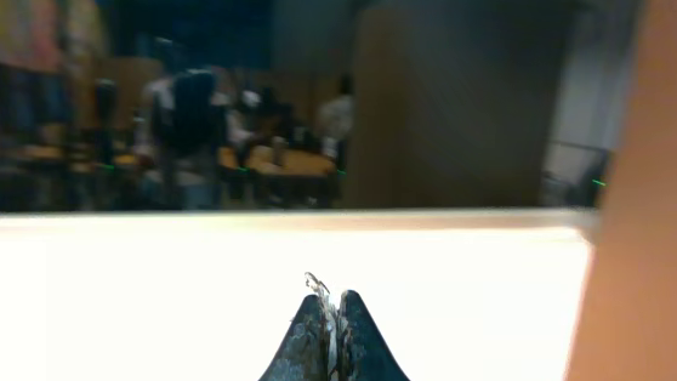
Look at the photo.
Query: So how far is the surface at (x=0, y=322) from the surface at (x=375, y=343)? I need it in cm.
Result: About 36.4 centimeters.
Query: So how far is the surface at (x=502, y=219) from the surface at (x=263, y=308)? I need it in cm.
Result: About 28.9 centimeters.
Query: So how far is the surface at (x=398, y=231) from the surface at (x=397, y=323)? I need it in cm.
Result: About 10.4 centimeters.
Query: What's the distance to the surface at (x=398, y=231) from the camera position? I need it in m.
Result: The depth is 0.407 meters.
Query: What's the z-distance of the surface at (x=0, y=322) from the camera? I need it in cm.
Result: I'd estimate 29.8 centimeters.
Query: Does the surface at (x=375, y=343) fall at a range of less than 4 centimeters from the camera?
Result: No.
